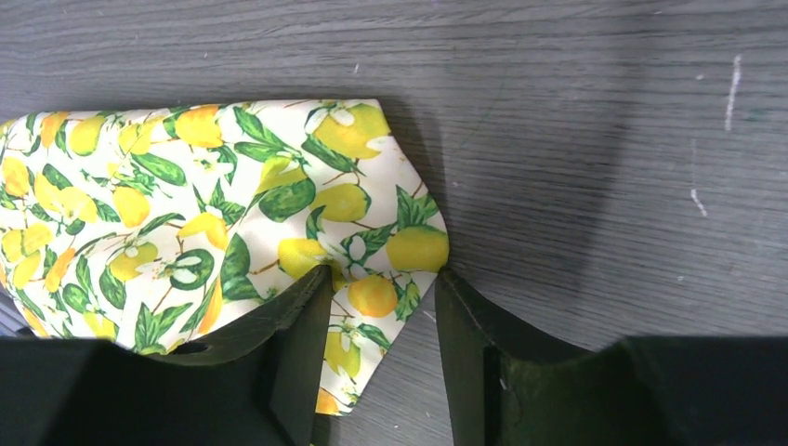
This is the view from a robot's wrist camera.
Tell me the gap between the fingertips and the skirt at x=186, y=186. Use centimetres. 9.2cm
